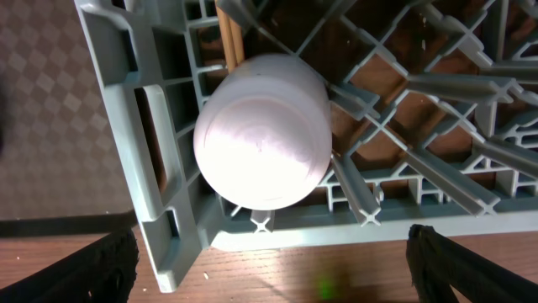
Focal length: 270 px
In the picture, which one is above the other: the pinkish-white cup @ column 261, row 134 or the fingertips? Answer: the pinkish-white cup @ column 261, row 134
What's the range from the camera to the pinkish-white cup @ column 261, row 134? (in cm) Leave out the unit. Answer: 10.6
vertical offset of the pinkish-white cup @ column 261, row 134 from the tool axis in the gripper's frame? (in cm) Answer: up: 3.3
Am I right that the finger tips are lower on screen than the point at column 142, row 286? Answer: no
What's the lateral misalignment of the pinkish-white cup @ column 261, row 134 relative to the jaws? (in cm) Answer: left: 0.2
